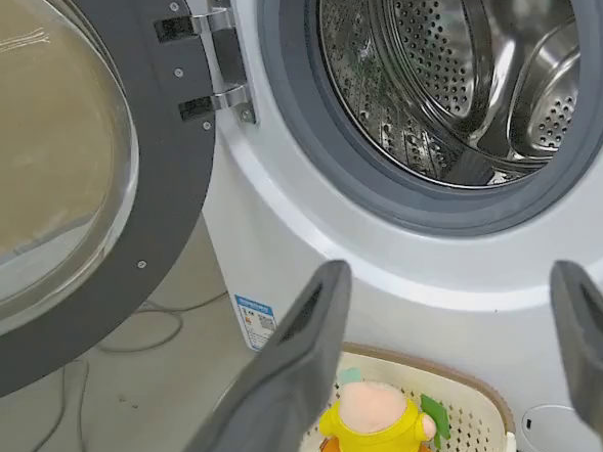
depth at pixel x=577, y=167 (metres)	0.38
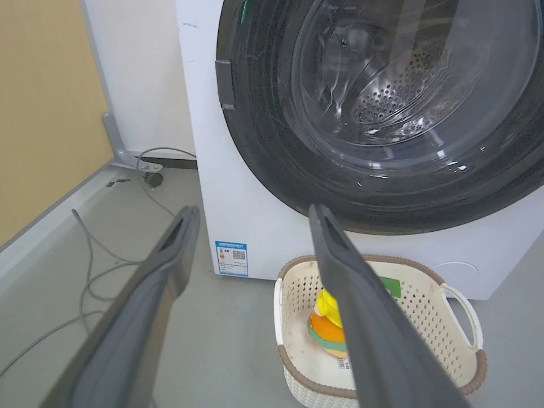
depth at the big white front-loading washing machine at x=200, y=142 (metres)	0.45
